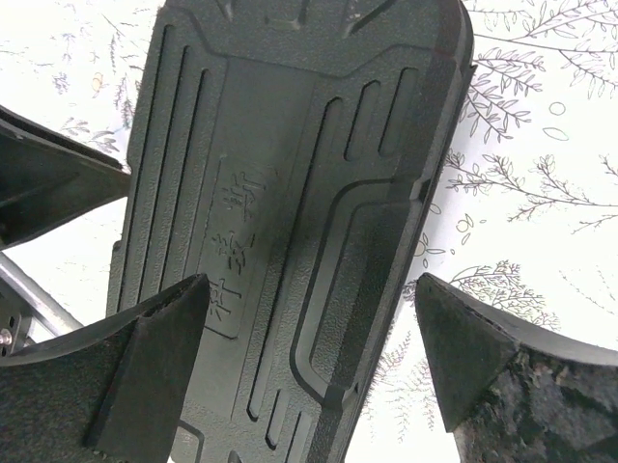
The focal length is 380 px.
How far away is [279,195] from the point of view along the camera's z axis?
0.511 ft

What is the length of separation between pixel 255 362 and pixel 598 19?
0.21 m

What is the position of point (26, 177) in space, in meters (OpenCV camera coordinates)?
(-0.143, -0.030, 0.187)

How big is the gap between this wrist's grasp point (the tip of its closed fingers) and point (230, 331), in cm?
5.1

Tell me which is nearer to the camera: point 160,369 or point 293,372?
point 160,369

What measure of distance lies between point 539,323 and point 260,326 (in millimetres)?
133

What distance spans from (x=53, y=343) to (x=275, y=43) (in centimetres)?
12.7

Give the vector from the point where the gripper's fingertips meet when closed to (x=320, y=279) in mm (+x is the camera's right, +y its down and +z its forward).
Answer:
(4, -1, 3)

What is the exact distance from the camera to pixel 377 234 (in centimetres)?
14.0

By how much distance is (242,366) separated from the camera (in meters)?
0.17

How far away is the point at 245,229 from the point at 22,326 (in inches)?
11.60

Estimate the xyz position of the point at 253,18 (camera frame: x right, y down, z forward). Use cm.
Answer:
(-2.4, -8.8, 15.2)

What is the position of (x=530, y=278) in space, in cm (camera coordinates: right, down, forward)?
(10.5, 2.0, 18.1)

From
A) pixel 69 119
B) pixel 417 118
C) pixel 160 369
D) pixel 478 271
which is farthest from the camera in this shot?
pixel 69 119

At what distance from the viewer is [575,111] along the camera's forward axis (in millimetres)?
167

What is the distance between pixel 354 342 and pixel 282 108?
97mm

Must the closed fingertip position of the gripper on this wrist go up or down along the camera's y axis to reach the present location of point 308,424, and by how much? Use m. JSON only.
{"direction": "down", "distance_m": 0.062}

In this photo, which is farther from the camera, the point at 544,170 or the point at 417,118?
the point at 544,170

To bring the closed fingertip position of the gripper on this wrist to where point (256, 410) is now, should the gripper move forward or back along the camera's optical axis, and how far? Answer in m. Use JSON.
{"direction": "forward", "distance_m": 0.021}

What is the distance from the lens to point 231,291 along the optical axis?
17.1cm

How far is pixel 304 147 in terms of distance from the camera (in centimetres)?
14.8

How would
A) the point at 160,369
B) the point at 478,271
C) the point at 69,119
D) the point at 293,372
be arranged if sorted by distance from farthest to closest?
the point at 69,119, the point at 478,271, the point at 293,372, the point at 160,369

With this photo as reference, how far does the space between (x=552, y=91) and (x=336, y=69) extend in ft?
0.34

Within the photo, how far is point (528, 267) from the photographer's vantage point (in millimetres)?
180

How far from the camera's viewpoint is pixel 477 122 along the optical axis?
183mm

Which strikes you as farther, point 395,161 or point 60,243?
point 60,243

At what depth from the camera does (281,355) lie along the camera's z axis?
0.16 metres
